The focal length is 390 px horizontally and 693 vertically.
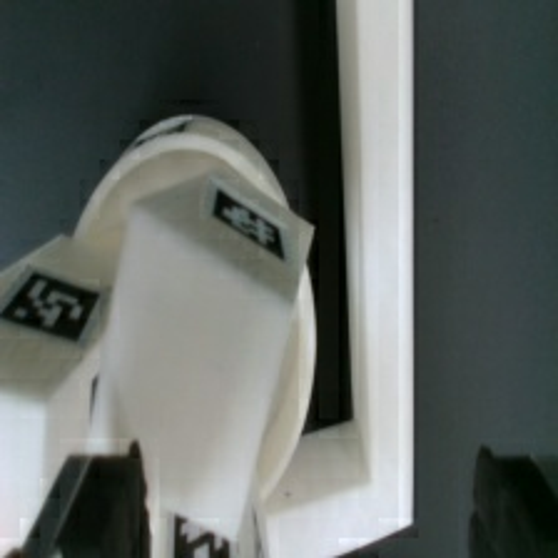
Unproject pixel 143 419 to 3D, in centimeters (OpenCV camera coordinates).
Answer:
(-3.0, 1.8, 8.5)

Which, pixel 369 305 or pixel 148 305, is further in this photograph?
pixel 369 305

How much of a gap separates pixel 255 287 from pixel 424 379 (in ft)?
0.515

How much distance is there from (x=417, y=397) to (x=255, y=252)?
150mm

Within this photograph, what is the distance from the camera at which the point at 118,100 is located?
165 millimetres

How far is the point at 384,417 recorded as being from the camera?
0.178 meters

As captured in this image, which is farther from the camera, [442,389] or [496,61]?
[442,389]

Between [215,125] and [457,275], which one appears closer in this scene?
[215,125]

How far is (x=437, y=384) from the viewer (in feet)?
0.705

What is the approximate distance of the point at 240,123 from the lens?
0.568 feet

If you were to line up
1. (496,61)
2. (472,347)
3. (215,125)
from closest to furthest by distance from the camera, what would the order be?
(215,125) → (496,61) → (472,347)

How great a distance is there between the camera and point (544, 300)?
8.42 inches

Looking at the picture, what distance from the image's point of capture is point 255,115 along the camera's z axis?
17.3 cm

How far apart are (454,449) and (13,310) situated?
0.214m

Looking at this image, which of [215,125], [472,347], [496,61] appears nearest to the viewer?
[215,125]

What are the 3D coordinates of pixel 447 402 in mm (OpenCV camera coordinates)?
(91, 40, 218)

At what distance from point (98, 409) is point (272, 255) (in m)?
0.044

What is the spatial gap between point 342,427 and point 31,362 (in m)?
0.150

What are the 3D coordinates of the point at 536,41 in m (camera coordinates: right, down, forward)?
(0.119, -0.062, 0.185)

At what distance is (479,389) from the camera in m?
0.219

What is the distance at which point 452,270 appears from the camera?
202 millimetres

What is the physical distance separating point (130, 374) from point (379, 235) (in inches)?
4.21

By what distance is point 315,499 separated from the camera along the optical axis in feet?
0.611
